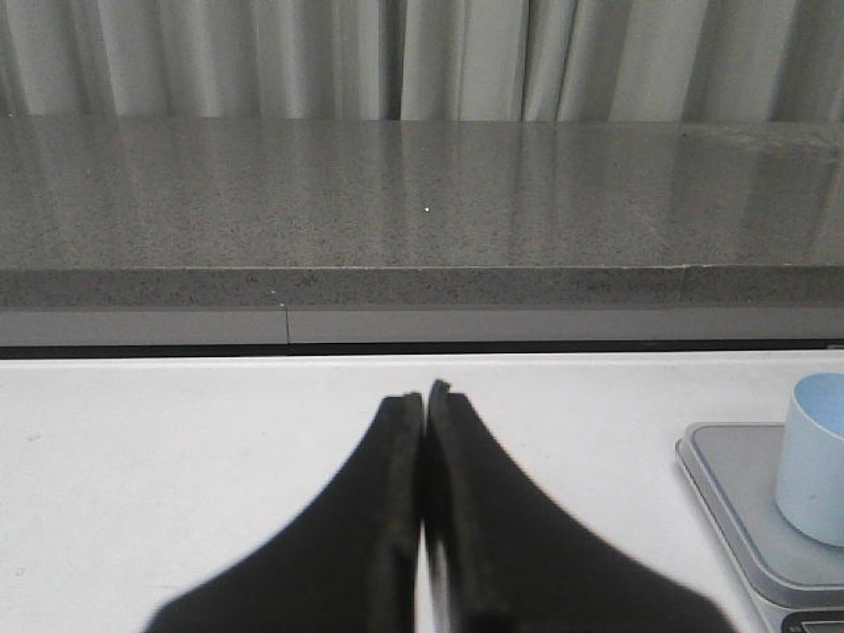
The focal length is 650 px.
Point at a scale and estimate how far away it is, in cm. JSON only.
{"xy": [793, 574], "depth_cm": 36.7}
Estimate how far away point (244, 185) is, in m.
0.796
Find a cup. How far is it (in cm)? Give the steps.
Pixel: (810, 480)
Opposite edges: (809, 375), (809, 536)
Span in the image = 536 - 375 = 161 px
Actual span ≈ 9.5 cm
Distance from the camera = focal length × actual span / span in the image = 650 × 9.5 / 161 = 38.4 cm
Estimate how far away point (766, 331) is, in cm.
64.6
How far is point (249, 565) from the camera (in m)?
0.068
